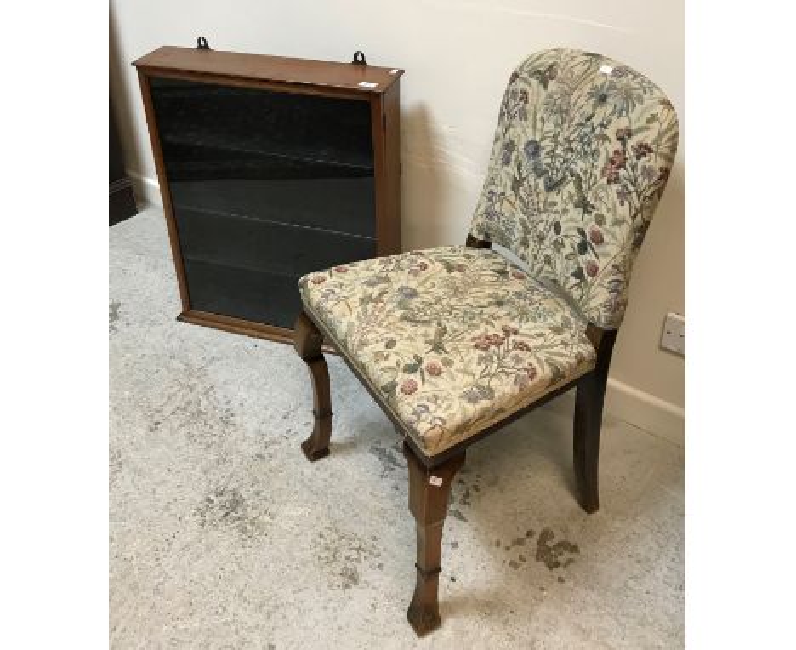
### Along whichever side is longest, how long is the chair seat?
around 0.57 m

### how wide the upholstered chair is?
around 0.53 m

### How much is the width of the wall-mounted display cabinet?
around 0.60 m

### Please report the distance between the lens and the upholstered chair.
around 2.15 m

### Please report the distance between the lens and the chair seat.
around 2.05 m

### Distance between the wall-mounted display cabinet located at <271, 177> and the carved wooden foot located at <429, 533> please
around 1.08 m

